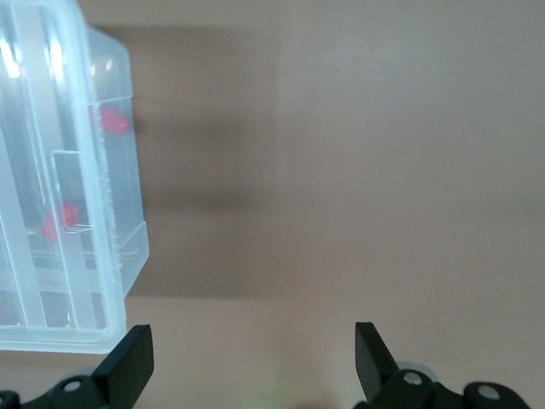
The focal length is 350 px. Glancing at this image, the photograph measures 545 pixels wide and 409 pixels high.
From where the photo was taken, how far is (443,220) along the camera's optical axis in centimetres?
51.7

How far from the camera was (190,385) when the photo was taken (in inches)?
25.41

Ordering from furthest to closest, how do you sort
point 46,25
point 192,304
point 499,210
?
point 192,304, point 499,210, point 46,25

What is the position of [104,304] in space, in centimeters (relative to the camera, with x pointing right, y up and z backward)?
(-19.3, -11.5, -39.5)

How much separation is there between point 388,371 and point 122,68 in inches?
19.06

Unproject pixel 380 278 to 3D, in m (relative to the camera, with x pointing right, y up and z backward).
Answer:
(0.174, -0.120, -0.554)

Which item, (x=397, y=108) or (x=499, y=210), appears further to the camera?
(x=499, y=210)

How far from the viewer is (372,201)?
515mm

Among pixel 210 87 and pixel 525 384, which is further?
pixel 525 384

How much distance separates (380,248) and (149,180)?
371 millimetres

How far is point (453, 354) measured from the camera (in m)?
0.591

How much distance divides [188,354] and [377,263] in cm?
37.3

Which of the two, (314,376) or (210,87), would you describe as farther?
(314,376)

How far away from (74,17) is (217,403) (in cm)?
65.4

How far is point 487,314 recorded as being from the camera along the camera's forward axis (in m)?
0.563

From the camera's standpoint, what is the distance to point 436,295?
558 millimetres

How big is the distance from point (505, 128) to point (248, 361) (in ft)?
1.827

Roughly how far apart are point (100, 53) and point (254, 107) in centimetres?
20.2

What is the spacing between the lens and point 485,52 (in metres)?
0.444

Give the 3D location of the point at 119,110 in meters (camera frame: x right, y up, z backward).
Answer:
(-0.206, 0.126, -0.463)

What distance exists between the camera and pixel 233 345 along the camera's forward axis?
2.006 feet

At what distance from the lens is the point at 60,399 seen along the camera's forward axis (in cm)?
9.8

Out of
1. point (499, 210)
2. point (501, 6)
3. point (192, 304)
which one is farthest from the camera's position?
point (192, 304)
